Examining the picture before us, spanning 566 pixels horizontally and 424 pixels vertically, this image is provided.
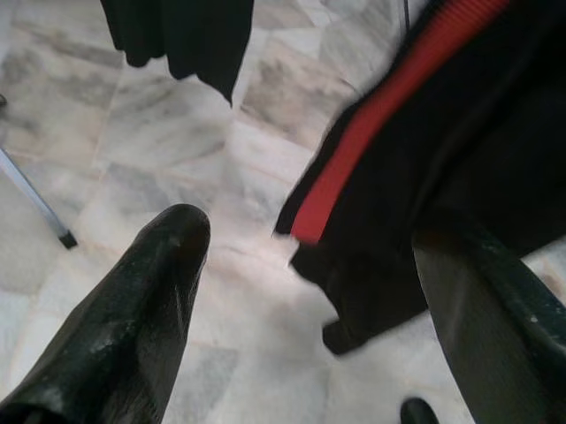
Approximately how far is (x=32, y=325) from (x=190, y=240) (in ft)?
2.450

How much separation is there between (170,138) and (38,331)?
49.2 cm

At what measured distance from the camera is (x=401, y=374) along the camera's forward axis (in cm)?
71.1

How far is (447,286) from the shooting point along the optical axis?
3.18 inches

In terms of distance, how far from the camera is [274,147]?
91.7 centimetres

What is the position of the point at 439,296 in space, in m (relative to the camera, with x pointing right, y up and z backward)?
(0.036, -0.020, -0.085)

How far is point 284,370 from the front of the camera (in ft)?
2.245

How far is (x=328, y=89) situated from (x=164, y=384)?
1.063m

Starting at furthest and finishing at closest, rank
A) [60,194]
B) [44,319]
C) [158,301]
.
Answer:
1. [60,194]
2. [44,319]
3. [158,301]

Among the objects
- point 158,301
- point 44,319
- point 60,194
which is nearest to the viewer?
point 158,301

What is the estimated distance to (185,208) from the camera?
0.308 ft

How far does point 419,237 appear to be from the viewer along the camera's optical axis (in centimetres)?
9.5

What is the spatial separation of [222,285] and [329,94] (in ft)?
2.055

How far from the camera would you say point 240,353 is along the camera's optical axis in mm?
692

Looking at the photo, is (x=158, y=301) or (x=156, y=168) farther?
(x=156, y=168)

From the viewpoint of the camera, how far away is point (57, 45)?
98.0 cm

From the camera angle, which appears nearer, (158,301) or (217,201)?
(158,301)

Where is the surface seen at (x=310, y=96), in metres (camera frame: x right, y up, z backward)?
(0.065, 0.329, -1.022)

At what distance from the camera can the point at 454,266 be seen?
0.256 feet

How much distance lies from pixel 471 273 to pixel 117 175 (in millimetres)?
866

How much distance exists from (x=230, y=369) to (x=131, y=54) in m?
0.655

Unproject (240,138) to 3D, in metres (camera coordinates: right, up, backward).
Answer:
(-0.119, 0.189, -0.915)
